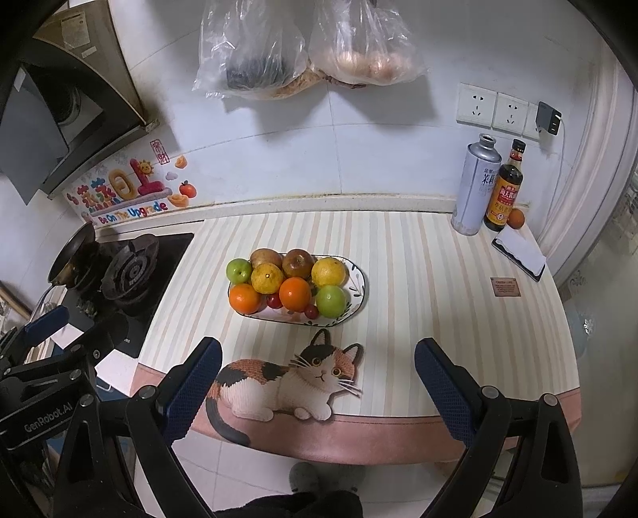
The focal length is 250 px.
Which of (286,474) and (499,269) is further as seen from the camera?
(286,474)

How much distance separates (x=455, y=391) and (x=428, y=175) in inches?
21.92

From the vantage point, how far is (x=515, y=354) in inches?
12.99

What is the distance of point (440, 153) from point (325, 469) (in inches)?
48.47

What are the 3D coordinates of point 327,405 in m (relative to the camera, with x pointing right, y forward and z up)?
(0.017, 0.353, -0.217)

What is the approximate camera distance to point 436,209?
1.873 feet

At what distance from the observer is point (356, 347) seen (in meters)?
0.408

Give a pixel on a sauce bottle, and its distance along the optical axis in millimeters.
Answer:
(506,191), 418 millimeters

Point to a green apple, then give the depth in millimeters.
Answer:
[330,301], 407 millimeters

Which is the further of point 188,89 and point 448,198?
point 448,198

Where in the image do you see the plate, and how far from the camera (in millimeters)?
[357,284], 462 millimeters

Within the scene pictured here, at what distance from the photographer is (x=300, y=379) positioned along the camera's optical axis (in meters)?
0.388

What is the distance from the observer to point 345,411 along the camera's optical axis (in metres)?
0.345

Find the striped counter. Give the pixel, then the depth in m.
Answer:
[418,279], 0.470 m

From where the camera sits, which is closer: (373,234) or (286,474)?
(373,234)

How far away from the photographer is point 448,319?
1.332 ft

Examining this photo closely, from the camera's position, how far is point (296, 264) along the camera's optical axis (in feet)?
1.509

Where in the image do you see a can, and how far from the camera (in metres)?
(477, 183), 0.406 metres

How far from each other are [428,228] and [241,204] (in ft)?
1.629

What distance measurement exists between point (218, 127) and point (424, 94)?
1.483 ft

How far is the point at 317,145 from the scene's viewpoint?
49.6cm

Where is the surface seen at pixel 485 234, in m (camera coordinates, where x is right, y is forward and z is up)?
(0.422, 0.510, 0.090)
